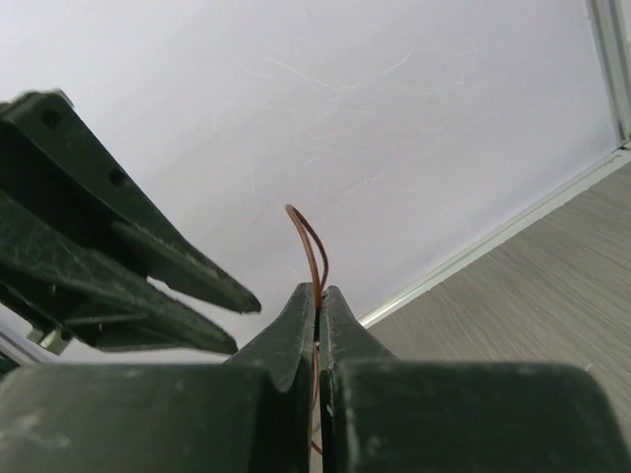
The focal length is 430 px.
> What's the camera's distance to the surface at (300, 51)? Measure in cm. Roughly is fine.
Somewhere near 58cm.
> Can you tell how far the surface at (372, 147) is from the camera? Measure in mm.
Close to 650mm.
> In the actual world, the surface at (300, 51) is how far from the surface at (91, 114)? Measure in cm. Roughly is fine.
Best guess: 29cm.
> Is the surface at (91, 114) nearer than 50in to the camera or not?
Yep.
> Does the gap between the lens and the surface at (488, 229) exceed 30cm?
Yep.
